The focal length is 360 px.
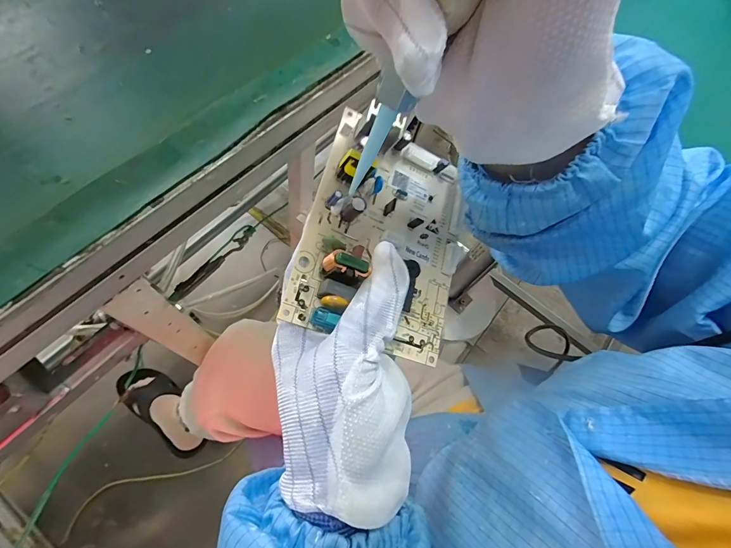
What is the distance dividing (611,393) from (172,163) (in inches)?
13.54

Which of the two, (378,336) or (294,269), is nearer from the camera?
(378,336)

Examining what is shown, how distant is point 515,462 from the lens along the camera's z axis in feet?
0.648

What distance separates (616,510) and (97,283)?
352 millimetres

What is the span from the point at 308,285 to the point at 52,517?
111.4 centimetres

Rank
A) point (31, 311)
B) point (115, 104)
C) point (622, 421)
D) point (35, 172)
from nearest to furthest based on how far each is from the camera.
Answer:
point (622, 421) < point (31, 311) < point (35, 172) < point (115, 104)

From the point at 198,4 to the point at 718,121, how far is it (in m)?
0.889

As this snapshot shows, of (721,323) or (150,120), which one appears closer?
(721,323)

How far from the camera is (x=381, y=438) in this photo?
167 millimetres

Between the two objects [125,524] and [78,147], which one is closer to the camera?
[78,147]

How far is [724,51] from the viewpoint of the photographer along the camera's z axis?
61.2 centimetres

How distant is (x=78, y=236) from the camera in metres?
0.259

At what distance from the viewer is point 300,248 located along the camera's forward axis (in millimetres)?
199

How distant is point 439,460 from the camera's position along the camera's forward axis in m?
0.266

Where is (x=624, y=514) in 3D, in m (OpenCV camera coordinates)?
(0.107, 0.099, 0.150)

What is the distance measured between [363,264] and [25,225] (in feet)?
0.827

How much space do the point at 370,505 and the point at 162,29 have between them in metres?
0.443

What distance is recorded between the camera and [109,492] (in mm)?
825

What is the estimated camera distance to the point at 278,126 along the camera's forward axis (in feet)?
1.097

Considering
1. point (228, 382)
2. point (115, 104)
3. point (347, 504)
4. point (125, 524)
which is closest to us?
point (347, 504)

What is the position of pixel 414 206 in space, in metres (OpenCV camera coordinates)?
(0.032, -0.044, 0.238)

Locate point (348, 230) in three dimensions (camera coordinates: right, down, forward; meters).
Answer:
(-0.010, -0.026, 0.215)

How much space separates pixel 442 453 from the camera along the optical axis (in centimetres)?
27.4
